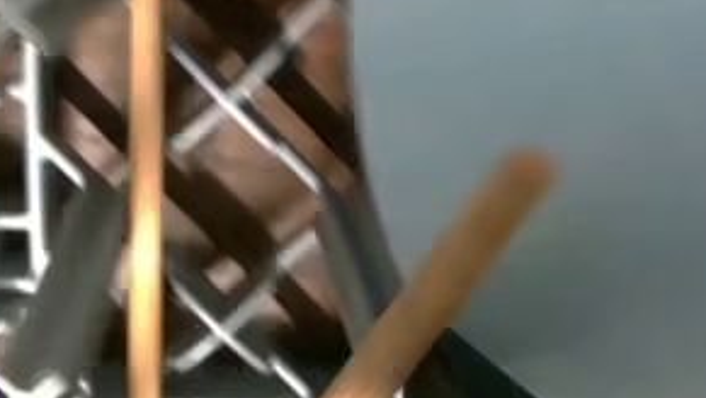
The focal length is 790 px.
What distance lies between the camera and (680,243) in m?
0.093

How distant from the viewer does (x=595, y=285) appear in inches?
3.82

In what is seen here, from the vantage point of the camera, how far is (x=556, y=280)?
0.097 meters

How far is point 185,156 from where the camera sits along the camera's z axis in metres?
0.183

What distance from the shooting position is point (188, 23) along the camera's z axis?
0.567 ft

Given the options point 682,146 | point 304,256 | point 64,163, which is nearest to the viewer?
point 682,146

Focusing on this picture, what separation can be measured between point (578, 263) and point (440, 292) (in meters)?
0.015

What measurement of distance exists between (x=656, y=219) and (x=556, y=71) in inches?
0.76

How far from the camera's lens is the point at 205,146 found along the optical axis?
0.601ft

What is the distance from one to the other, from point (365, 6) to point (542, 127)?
24 mm

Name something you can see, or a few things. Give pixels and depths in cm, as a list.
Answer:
- small light-blue bowl [661, 83]: 8.4 cm

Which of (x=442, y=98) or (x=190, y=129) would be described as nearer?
(x=442, y=98)

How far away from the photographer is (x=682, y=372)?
10.1 cm

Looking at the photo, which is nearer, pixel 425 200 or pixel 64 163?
pixel 425 200

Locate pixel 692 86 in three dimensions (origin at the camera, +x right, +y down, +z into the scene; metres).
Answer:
(0.032, -0.011, 0.083)

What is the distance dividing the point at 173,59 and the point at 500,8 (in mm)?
104

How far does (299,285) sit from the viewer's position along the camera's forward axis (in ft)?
0.652

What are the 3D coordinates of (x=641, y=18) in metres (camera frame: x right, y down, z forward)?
(0.027, -0.018, 0.082)
